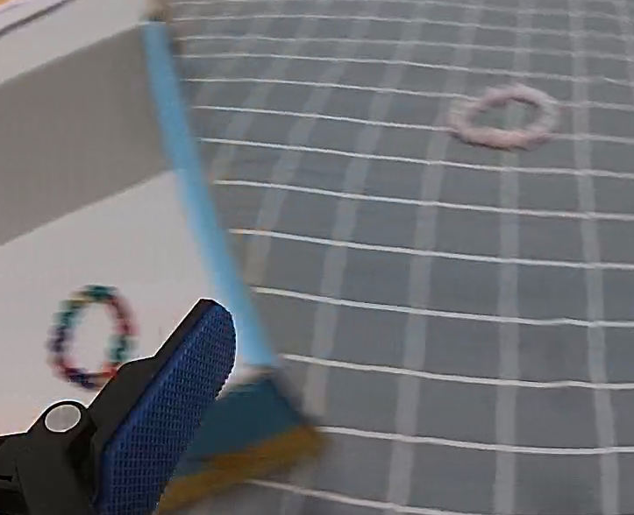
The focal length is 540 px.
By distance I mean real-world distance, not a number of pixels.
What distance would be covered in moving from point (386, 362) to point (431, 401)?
33mm

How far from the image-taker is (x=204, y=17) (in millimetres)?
524

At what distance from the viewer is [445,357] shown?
0.904ft

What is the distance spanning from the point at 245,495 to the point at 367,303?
0.415 feet

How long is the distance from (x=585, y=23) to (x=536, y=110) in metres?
0.156

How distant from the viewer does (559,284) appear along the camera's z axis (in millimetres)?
282

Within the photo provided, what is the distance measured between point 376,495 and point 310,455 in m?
0.038

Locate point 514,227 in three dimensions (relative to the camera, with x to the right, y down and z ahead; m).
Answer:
(0.118, -0.017, 0.309)

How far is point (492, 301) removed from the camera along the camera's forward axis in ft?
0.939

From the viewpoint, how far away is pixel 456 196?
33.1cm

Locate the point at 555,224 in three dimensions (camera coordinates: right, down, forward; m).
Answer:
(0.143, -0.017, 0.303)

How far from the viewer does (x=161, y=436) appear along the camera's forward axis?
9.1 cm

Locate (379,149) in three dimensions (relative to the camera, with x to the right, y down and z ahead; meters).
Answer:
(0.042, -0.074, 0.365)

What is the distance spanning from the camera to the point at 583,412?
240 millimetres

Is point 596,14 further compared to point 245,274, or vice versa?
point 596,14

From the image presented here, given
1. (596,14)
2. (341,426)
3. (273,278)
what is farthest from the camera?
(596,14)

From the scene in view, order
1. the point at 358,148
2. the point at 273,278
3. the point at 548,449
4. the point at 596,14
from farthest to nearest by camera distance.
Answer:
1. the point at 596,14
2. the point at 358,148
3. the point at 273,278
4. the point at 548,449

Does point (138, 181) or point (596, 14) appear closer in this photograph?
point (138, 181)

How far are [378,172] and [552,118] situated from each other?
13.3 cm

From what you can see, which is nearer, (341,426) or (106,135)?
(341,426)

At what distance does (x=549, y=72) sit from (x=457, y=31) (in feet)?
0.329

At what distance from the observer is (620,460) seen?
220mm

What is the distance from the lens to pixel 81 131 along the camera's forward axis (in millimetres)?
331
